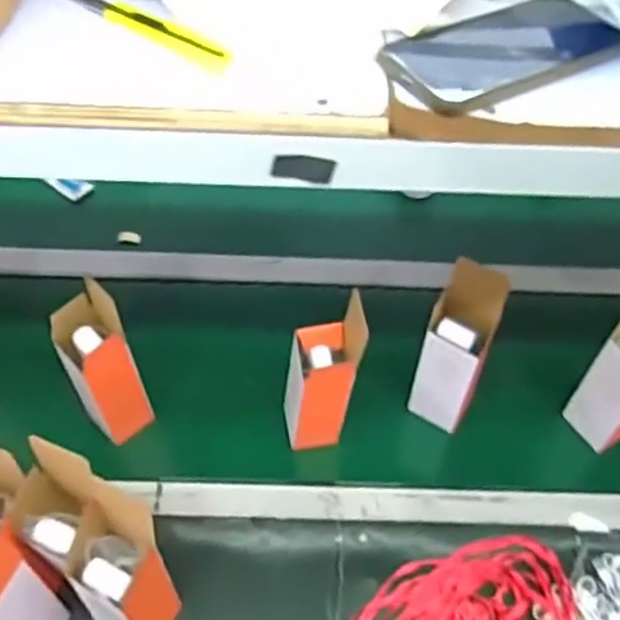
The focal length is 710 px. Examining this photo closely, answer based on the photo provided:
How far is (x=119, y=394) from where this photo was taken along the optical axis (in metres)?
0.798

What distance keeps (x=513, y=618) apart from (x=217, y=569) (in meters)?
0.321

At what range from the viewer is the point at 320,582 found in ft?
2.600

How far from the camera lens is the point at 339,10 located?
47.5 cm

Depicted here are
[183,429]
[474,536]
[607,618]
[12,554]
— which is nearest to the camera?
[12,554]

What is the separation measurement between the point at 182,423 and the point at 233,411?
9.2 cm

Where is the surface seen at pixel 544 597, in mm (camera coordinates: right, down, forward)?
(249, 305, 766)

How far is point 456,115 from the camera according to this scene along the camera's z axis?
16.23 inches

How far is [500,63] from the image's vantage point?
16.91 inches

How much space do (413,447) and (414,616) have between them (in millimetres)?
237

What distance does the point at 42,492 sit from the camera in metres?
0.657

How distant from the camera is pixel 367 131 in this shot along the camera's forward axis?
41.8 centimetres

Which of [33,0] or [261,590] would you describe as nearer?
[33,0]

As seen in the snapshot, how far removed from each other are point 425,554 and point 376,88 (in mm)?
573

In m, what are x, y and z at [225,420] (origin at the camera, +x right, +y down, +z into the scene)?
(-0.148, 0.195, 1.275)

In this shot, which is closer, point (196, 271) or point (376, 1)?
point (376, 1)

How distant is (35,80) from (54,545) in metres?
0.415

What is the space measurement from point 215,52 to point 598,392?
2.006 ft

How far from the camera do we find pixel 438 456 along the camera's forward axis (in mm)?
967

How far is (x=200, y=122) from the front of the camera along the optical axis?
0.412m

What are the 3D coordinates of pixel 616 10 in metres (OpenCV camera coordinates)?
(0.211, -0.206, 0.474)

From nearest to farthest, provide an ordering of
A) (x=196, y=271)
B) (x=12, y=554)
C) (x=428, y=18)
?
(x=428, y=18)
(x=12, y=554)
(x=196, y=271)

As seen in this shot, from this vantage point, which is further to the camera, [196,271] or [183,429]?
[183,429]
